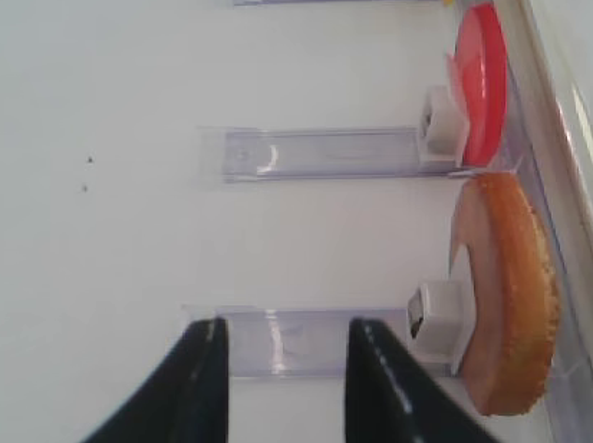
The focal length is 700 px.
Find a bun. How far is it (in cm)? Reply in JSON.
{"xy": [496, 220], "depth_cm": 23.2}
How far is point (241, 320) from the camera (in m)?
0.324
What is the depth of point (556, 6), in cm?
42.6
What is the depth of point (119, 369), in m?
0.314
